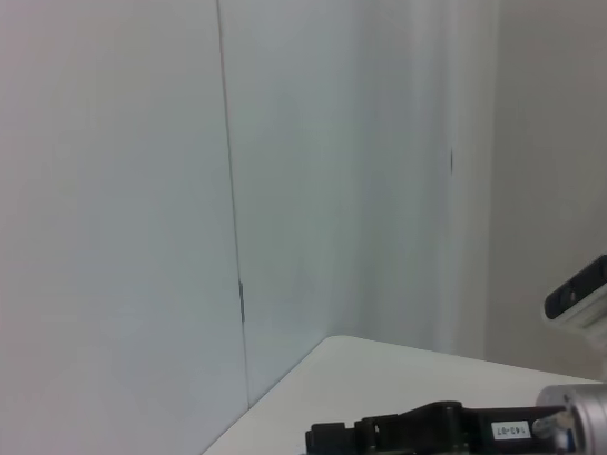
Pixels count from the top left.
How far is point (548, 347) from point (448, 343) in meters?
0.347

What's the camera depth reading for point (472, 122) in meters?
1.434

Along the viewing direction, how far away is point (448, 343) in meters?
1.460

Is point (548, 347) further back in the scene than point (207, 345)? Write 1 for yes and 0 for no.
1

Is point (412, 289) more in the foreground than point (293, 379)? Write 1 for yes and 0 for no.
0

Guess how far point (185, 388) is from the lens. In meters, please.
0.629

